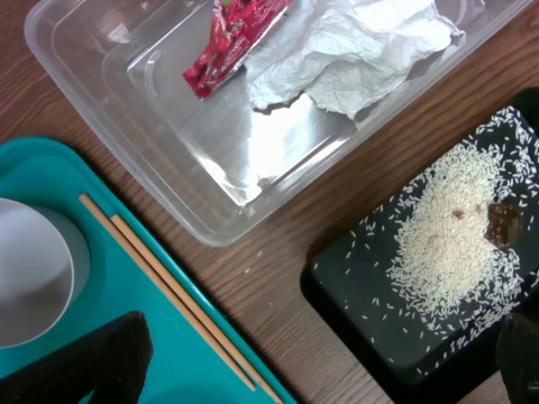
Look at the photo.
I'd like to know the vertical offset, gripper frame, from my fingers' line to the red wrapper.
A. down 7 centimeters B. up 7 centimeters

B

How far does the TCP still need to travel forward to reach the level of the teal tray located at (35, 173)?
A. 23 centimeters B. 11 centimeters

A

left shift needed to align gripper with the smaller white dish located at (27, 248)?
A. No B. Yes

B

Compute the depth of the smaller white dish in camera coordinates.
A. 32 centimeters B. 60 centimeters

A

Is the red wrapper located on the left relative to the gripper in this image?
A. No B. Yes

B

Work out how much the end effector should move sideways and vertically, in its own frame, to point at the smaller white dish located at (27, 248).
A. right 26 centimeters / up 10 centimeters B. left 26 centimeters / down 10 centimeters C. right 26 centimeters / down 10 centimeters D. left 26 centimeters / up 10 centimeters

B

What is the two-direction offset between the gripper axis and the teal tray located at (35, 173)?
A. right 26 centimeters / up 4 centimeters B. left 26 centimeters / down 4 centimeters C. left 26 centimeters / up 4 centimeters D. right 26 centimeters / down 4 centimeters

B

